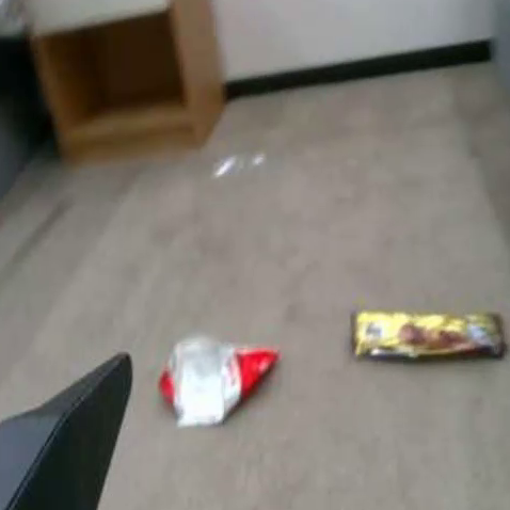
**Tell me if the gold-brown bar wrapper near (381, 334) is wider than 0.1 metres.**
No.

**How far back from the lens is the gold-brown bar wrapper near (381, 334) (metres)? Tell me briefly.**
Roughly 0.718 metres from the viewpoint.

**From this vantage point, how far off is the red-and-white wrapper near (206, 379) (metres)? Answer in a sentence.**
It's about 0.691 metres away.

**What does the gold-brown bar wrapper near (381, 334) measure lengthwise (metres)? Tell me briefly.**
Maybe 0.198 metres.

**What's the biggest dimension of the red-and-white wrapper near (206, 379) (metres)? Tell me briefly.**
About 0.124 metres.

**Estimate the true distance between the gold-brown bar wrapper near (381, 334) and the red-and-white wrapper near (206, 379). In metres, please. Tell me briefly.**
~0.239 metres

